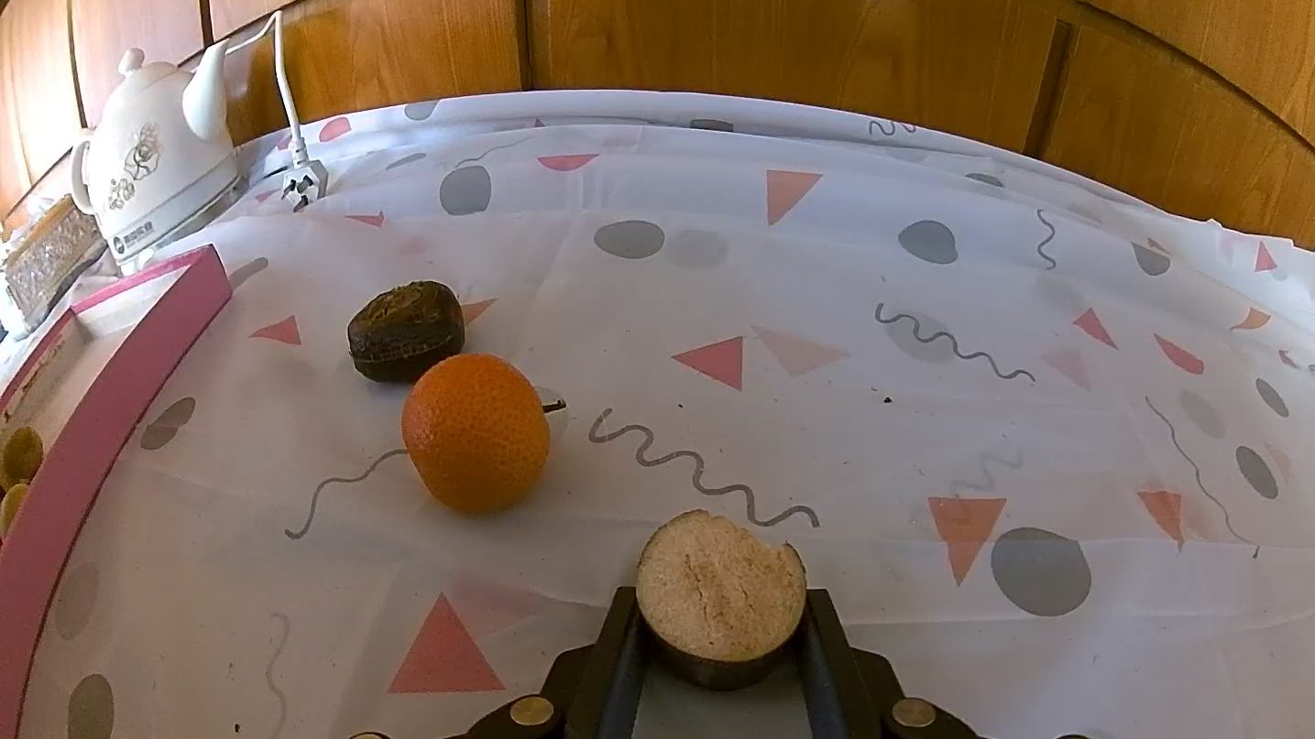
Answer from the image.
**Question:** Work out how far the cut brown fruit at <720, 595> is from the camera's viewpoint. [cm] Leave out the unit.
**Answer:** 10.5

**Question:** For the cut brown fruit at <720, 595>, is its width over 1 centimeter? (yes/no)
**Answer:** Yes.

